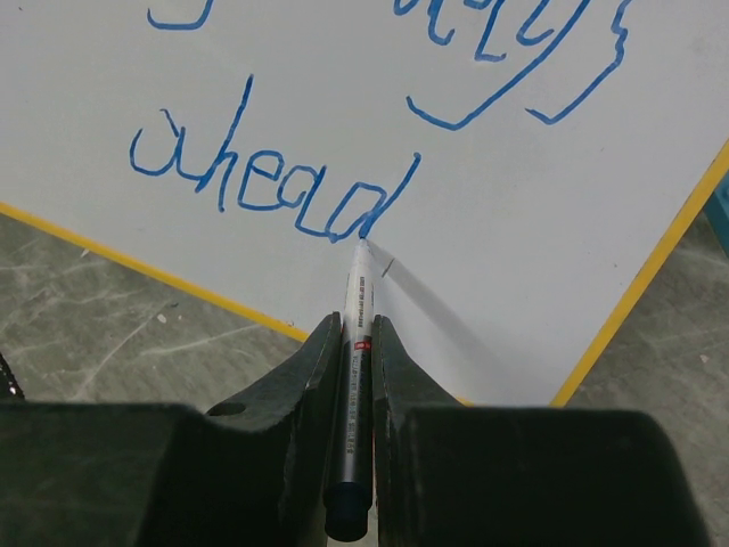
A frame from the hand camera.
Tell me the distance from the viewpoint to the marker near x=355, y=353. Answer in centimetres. 12.7 cm.
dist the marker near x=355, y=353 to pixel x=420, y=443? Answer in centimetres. 9.4 cm.
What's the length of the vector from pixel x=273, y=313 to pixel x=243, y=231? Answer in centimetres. 4.1 cm.
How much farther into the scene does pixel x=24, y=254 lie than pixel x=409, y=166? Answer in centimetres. 19.3 cm.
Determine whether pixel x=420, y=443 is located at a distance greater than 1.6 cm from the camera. Yes.
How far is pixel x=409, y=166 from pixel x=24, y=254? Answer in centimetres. 36.3 cm.
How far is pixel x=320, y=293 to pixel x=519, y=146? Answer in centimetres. 10.4 cm.
